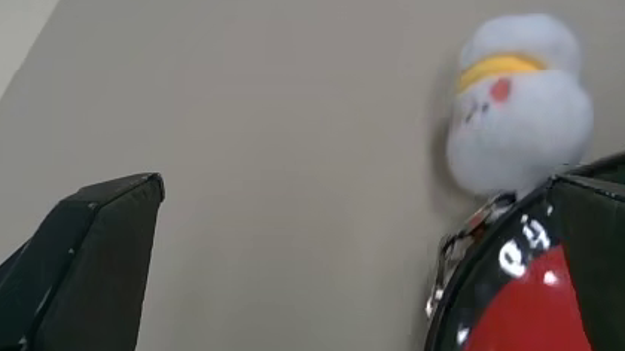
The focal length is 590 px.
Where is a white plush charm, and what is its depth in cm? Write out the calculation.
Position in the image: (521, 122)
Edge pixels: (454, 105), (591, 105)
Size in the image = 591 - 454 = 137 px
Real size ≈ 4.6 cm
Distance = focal length * real size / size in the image = 590 * 4.6 / 137 = 19.8 cm
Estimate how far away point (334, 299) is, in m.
0.217
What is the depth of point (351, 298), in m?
0.215
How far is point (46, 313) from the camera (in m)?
0.061
